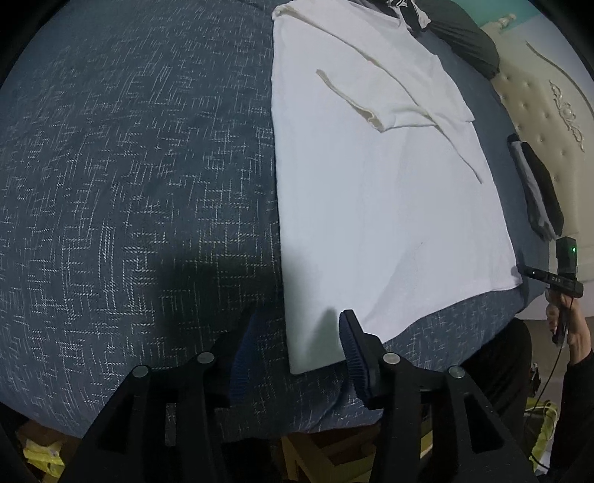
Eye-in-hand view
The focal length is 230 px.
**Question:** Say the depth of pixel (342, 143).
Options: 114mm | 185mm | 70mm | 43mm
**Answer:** 185mm

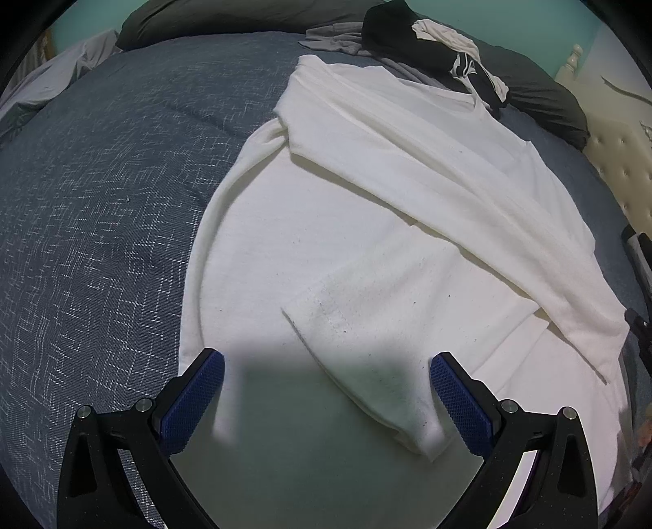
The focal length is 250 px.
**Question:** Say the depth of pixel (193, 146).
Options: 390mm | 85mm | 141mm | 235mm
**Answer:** 141mm

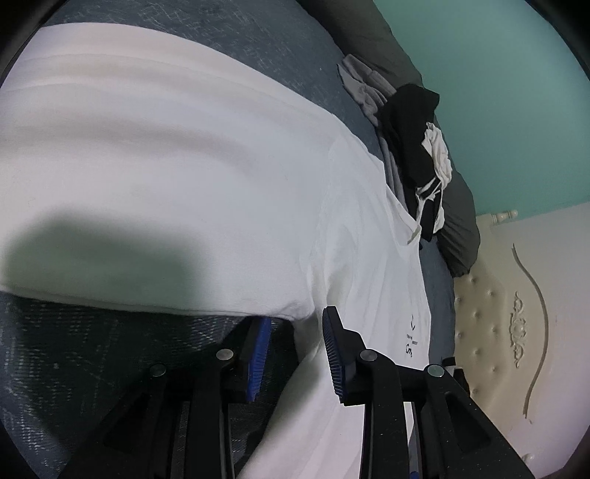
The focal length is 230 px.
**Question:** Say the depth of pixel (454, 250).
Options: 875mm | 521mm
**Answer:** 875mm

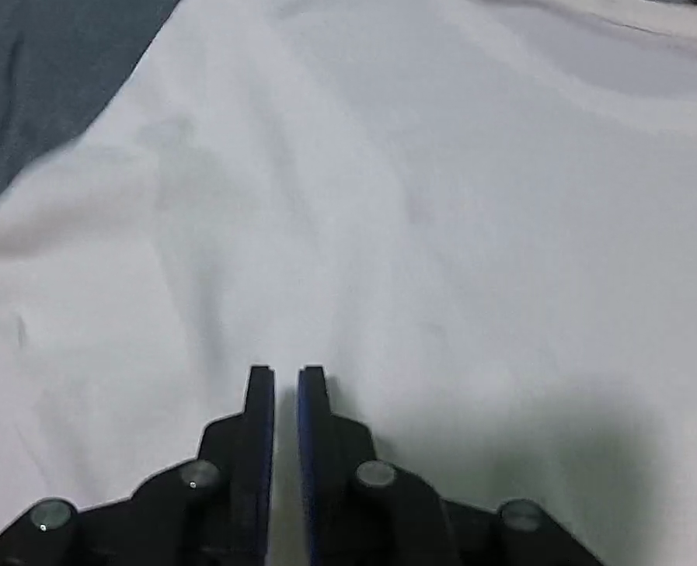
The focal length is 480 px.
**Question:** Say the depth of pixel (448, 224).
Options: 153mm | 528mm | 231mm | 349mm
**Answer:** 153mm

